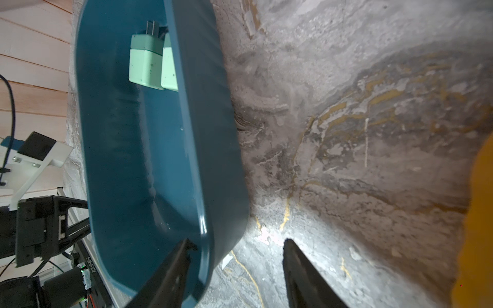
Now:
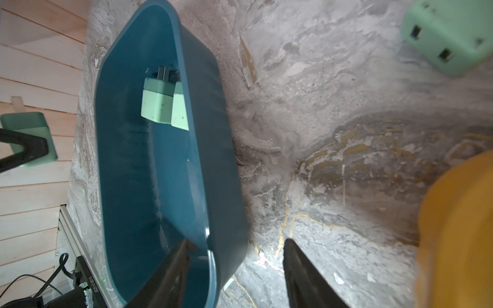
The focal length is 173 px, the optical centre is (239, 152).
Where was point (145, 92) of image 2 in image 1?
[132, 51]
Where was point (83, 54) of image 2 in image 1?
[71, 25]
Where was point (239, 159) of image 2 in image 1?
[239, 123]
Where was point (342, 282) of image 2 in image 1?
[359, 257]
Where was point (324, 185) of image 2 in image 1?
[342, 145]
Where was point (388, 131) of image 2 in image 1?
[430, 70]
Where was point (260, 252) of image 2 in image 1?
[262, 226]
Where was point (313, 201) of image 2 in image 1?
[327, 165]
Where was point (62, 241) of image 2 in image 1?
hidden
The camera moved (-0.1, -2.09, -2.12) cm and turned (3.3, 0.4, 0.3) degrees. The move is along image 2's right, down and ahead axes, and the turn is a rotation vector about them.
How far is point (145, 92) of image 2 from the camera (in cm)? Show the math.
Match in image 1: (132, 51)
Lens distortion: small, but non-square pixels can throw off triangulation
Estimated depth ≈ 20.0 cm
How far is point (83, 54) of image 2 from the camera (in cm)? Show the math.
Match in image 1: (71, 25)
Lens distortion: small, but non-square pixels can throw off triangulation
Estimated depth ≈ 44.6 cm
